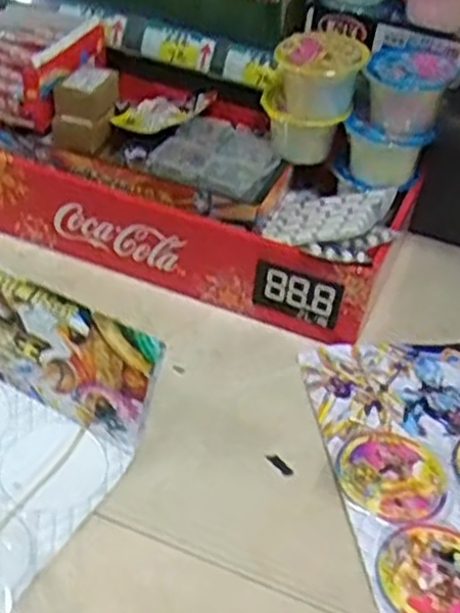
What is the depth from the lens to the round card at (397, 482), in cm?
70.7
